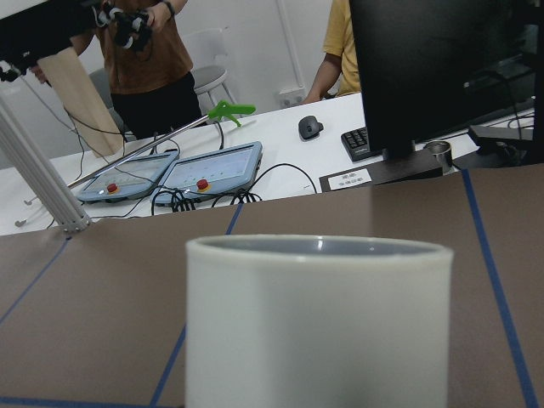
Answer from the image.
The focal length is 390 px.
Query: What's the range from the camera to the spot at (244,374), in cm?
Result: 13.4
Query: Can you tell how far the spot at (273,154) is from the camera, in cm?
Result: 113.0
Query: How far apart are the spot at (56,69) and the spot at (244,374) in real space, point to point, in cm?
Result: 154.4
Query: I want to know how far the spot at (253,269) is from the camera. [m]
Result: 0.133
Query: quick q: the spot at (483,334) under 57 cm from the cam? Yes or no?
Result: Yes
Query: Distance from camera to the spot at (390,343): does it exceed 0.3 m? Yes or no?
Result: No
